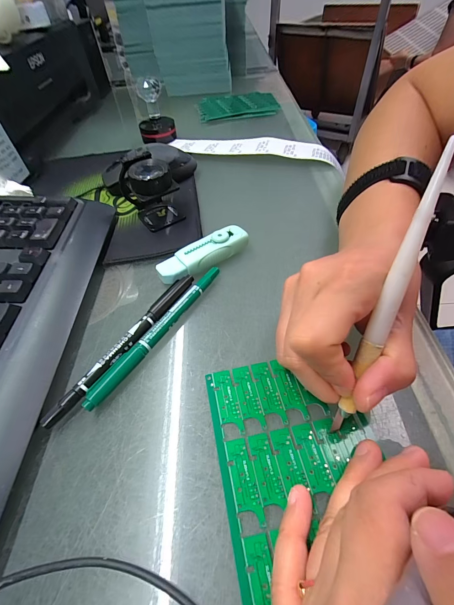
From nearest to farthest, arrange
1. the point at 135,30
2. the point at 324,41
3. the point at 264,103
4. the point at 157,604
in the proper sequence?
the point at 157,604
the point at 264,103
the point at 135,30
the point at 324,41

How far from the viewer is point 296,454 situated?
0.502 ft

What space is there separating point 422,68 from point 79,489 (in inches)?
16.68

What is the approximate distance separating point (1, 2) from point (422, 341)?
53.8cm

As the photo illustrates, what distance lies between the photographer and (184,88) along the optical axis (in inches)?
22.54

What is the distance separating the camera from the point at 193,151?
0.40 m

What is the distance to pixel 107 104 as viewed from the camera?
0.61 m

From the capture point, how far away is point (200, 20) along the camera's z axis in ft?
1.65

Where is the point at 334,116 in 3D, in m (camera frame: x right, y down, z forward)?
(0.632, -1.091, 1.703)

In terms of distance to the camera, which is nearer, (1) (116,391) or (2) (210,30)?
(1) (116,391)

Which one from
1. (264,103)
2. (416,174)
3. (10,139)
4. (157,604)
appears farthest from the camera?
(264,103)

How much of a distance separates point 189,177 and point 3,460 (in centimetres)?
32.8

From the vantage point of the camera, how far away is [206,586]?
12.2cm

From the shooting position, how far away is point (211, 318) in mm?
220

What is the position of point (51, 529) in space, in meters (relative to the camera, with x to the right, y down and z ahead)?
(-0.088, 0.114, 0.139)

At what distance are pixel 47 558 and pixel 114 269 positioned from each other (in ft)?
0.67

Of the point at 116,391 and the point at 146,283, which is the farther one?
the point at 146,283

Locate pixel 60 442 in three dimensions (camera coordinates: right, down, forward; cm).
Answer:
(-9.9, 8.4, 16.7)

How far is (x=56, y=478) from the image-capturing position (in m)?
0.15

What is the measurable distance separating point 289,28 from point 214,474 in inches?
77.22

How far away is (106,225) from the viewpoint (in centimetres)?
29.2

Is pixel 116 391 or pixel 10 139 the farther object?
pixel 10 139

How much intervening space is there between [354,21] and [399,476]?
6.296 feet
